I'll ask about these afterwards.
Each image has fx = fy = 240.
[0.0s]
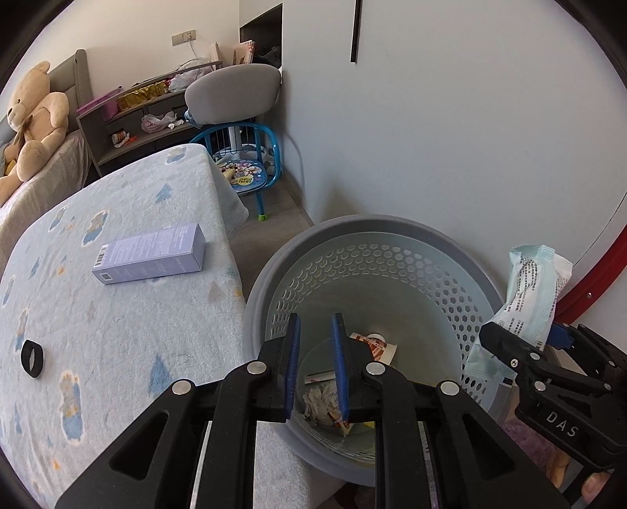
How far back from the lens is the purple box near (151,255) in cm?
About 21.0 centimetres
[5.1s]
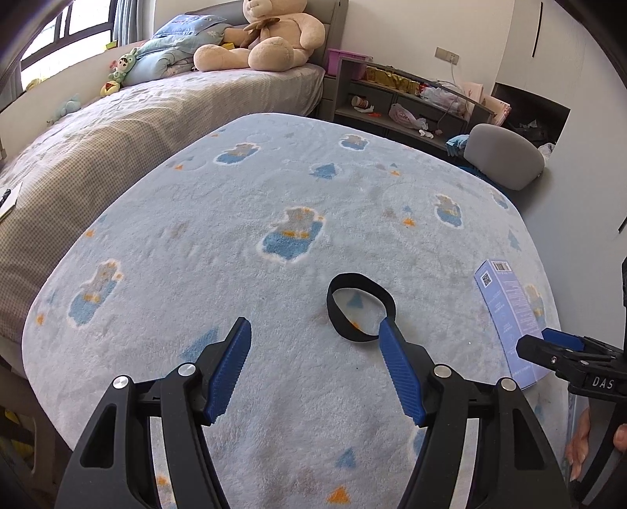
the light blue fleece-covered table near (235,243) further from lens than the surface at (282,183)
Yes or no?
No
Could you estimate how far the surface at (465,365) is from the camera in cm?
About 17.8 centimetres
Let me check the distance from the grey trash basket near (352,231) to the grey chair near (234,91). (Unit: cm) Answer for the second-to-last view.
About 77.0 centimetres
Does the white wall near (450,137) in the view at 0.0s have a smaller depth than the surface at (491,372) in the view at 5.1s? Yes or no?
No
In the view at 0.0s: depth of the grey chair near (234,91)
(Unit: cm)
About 65.0 centimetres
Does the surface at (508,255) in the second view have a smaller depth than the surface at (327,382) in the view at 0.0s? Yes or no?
Yes
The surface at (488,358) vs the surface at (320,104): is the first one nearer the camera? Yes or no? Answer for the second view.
Yes
